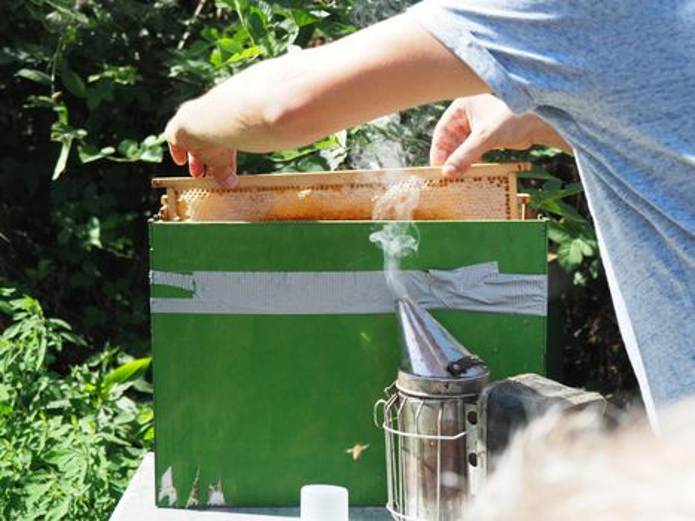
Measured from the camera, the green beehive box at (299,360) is 1.90 m away.
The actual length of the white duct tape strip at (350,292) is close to 0.45 m.
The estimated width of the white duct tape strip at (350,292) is 0.05 m.
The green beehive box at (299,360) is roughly 0.48 m across.
